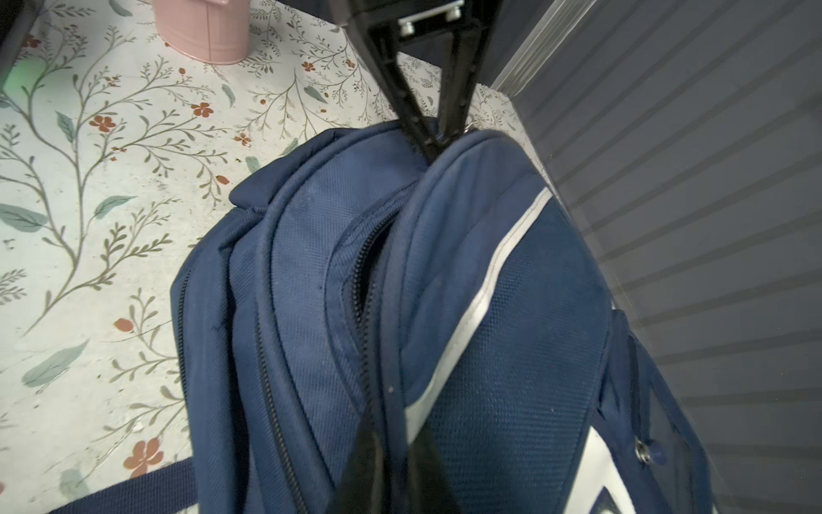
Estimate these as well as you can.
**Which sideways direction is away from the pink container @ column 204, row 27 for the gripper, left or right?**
Right

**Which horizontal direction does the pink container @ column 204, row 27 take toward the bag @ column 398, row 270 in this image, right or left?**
Right

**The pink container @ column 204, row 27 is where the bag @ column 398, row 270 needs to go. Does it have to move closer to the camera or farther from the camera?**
Farther

